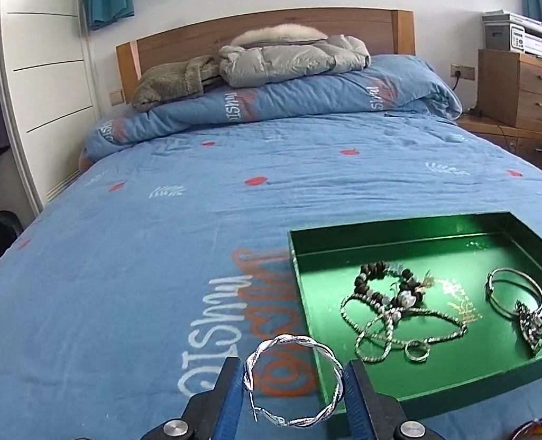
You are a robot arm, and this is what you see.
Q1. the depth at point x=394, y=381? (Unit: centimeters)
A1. It's roughly 20.3 centimeters from the lens.

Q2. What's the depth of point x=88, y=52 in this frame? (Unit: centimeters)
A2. It's roughly 150.5 centimeters from the lens.

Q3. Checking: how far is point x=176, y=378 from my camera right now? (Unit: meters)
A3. The camera is 0.233 meters from point x=176, y=378.

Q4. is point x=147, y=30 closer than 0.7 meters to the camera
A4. no

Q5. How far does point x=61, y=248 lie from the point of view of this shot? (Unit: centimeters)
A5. Point x=61, y=248 sits about 50.8 centimeters away.

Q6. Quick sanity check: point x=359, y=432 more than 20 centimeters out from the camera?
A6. no

